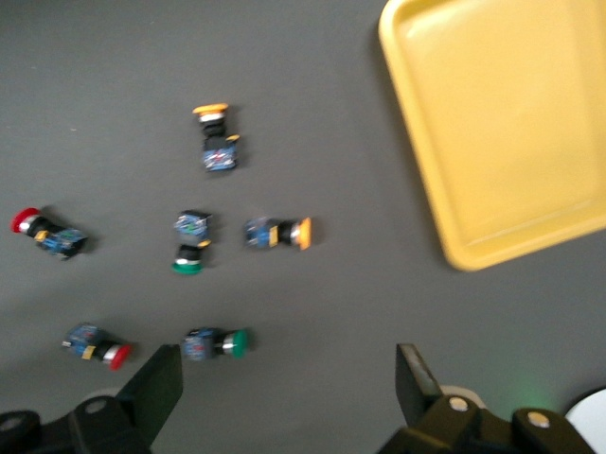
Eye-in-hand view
Along the viewing direction, how far away is the surface at (143, 323)? (Unit: cm)
52.4
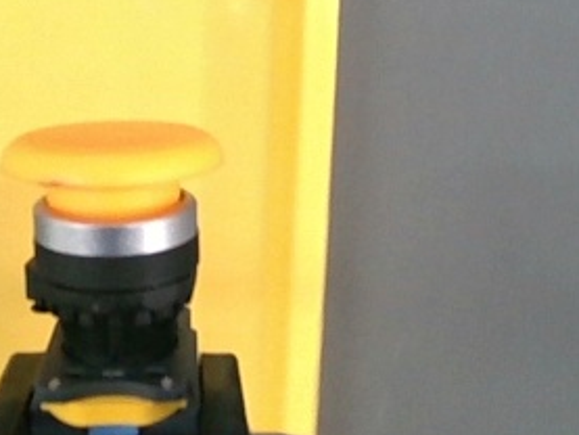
Along the viewing direction, how far away is the surface at (387, 13)? (Unit: cm)
37.1
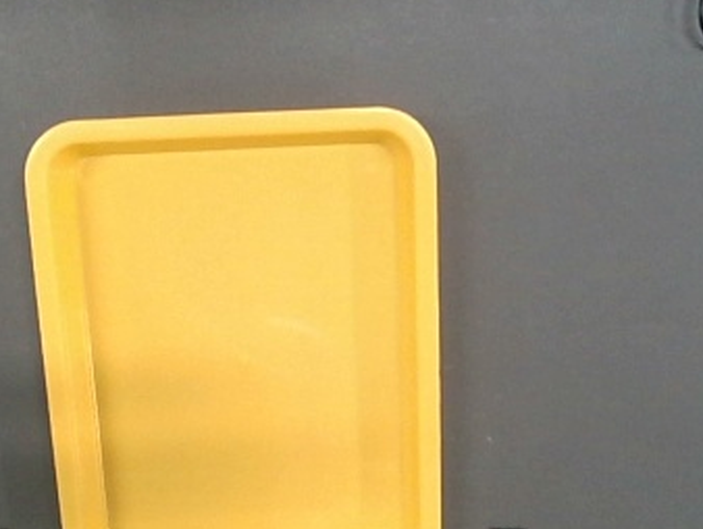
Along the viewing direction, how far away is the surface at (658, 344)? (Unit: cm)
57.9
